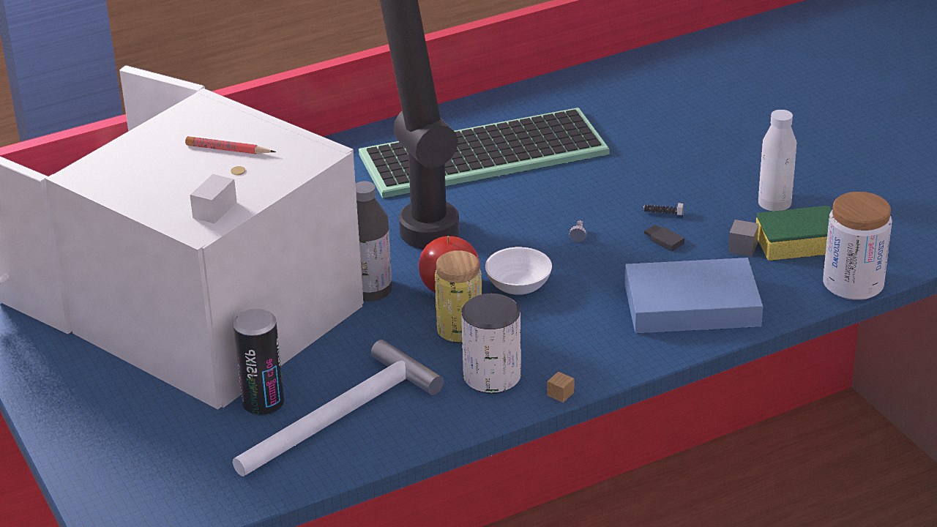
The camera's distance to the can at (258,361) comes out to 2.36 m.
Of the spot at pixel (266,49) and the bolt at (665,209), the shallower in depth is the bolt at (665,209).
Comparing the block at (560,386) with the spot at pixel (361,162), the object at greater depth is the spot at pixel (361,162).
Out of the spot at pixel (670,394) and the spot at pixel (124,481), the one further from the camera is the spot at pixel (670,394).
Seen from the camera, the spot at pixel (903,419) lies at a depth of 3.78 m.
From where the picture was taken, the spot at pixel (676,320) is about 2.53 m away.
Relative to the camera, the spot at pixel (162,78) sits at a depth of 2.63 m.
